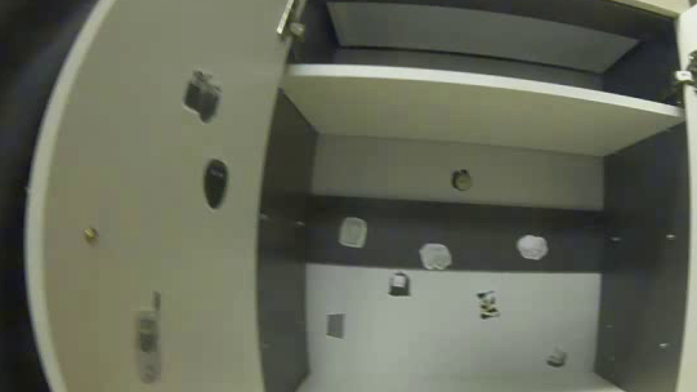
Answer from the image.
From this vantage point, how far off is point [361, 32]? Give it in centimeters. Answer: 58.6 cm
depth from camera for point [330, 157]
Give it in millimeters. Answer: 670 mm
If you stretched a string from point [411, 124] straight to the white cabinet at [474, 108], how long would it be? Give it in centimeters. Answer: 11.3 cm
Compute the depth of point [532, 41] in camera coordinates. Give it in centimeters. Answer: 51.8 cm
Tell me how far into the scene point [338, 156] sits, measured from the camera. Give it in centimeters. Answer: 66.8 cm
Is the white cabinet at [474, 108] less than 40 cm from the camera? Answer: No
